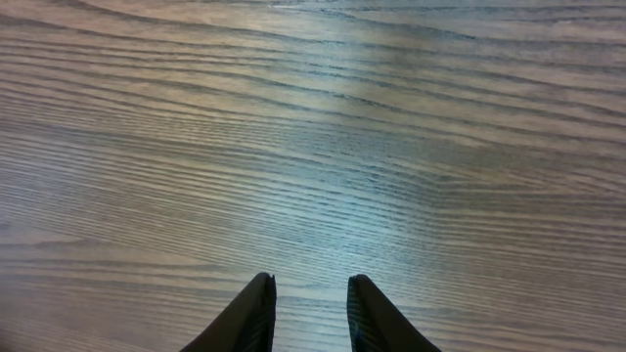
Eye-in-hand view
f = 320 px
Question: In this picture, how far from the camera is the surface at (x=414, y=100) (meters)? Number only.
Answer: 0.150

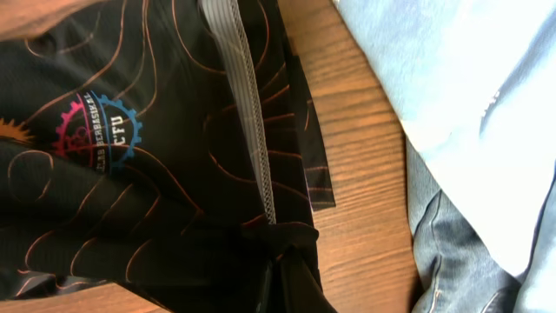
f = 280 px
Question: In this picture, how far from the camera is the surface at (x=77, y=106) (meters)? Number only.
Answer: 0.159

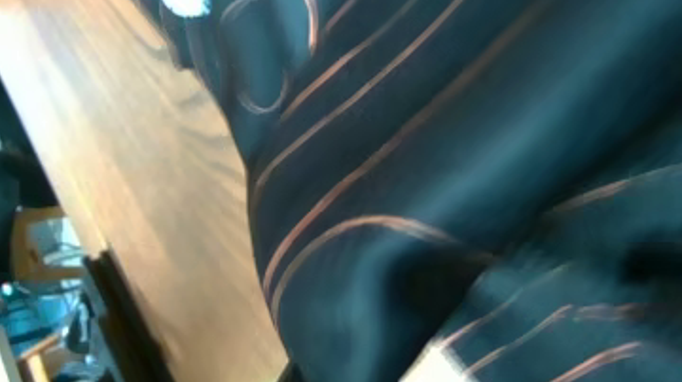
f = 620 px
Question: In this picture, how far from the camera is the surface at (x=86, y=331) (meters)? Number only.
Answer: 0.420

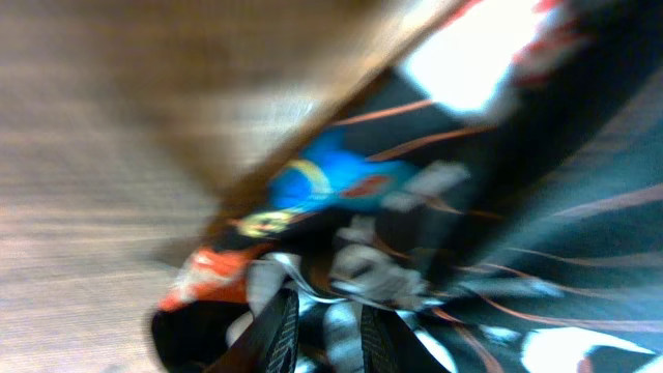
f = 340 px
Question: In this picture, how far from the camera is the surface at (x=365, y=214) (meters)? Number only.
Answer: 0.088

